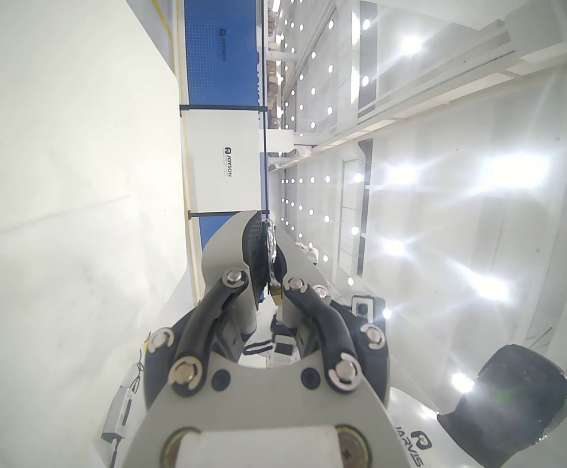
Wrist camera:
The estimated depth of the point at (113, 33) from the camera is 28.2 centimetres.
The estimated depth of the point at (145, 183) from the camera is 40.4 centimetres.
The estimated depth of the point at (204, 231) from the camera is 315.1 centimetres.
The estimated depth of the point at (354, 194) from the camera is 587.2 centimetres.
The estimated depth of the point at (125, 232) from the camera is 33.4 centimetres.
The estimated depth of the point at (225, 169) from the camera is 287.9 centimetres.
